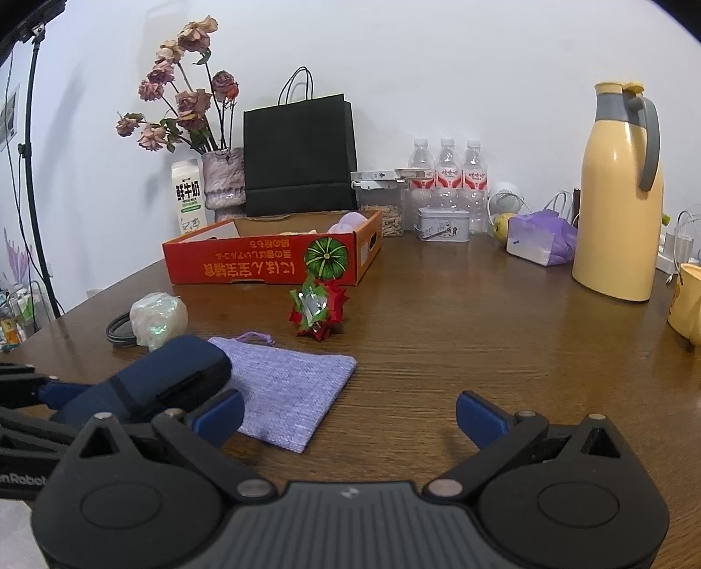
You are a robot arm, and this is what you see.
camera-to-point at (200, 487) distance: 52 mm
camera range to the point at (534, 113): 587 mm
the point at (579, 226) camera distance: 388 mm
distance from camera to the point at (432, 288): 407 mm
the point at (121, 285) depth: 532 mm
the point at (380, 274) or the point at (125, 358) farther away: the point at (380, 274)
